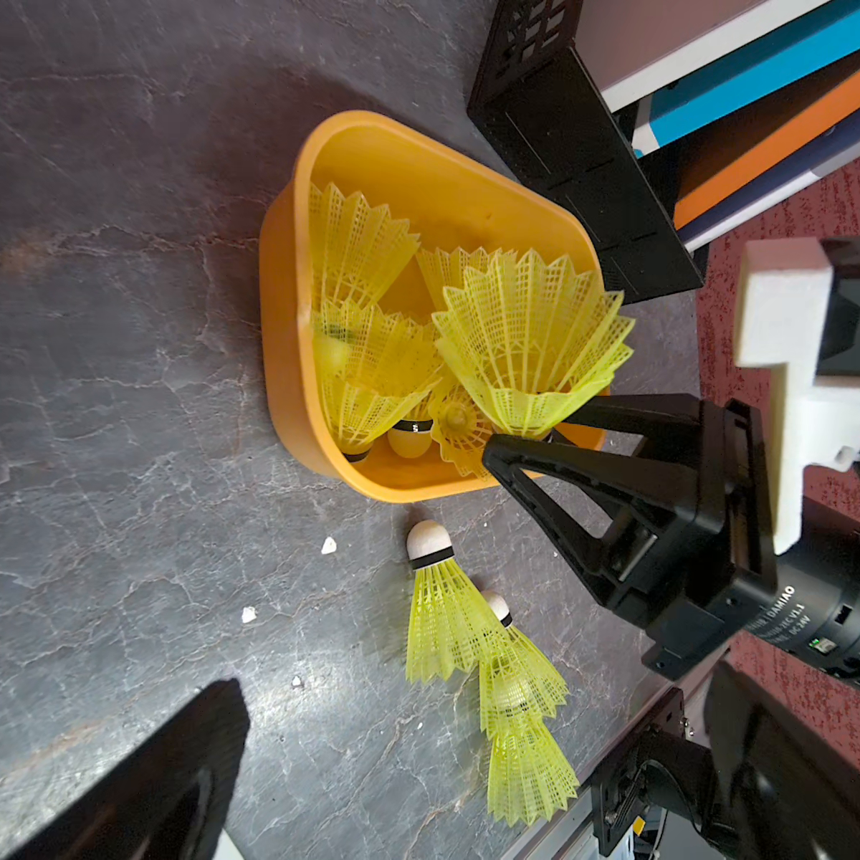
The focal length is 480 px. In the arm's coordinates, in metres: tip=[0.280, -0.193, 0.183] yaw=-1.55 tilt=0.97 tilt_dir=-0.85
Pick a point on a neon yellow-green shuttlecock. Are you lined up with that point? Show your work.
Neon yellow-green shuttlecock: pixel (366, 246)
Where the gripper would land if lowered straight down: (185, 578)
Error right in the image ≈ 0.053 m
Error up in the image ≈ 0.141 m
Image right, in the arm's axes = (cos(yaw), sin(yaw)) = (cos(-1.55), sin(-1.55)) = (0.021, -1.000)
Image up, in the arm's axes = (-sin(yaw), cos(yaw)) = (1.000, 0.021)
Move = error right · image right + error up · image up = 0.053 · (0.021, -1.000) + 0.141 · (1.000, 0.021) = (0.142, -0.050) m
Target = tip + move = (0.280, -0.193) + (0.142, -0.050) = (0.422, -0.243) m
Distance to move = √(0.142² + (-0.050)²) = 0.151 m
Lined up (within 0.02 m)? 0.151 ≥ 0.02, so no
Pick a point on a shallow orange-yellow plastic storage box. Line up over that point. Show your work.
Shallow orange-yellow plastic storage box: pixel (466, 207)
Where the gripper would land if lowered straight down: (185, 578)
Error right in the image ≈ 0.132 m
Error up in the image ≈ 0.193 m
Image right, in the arm's axes = (cos(yaw), sin(yaw)) = (cos(-1.55), sin(-1.55)) = (0.021, -1.000)
Image up, in the arm's axes = (-sin(yaw), cos(yaw)) = (1.000, 0.021)
Move = error right · image right + error up · image up = 0.132 · (0.021, -1.000) + 0.193 · (1.000, 0.021) = (0.196, -0.128) m
Target = tip + move = (0.280, -0.193) + (0.196, -0.128) = (0.476, -0.321) m
Distance to move = √(0.196² + (-0.128)²) = 0.234 m
Lined up before the move (within 0.02 m)? 0.234 ≥ 0.02, so no
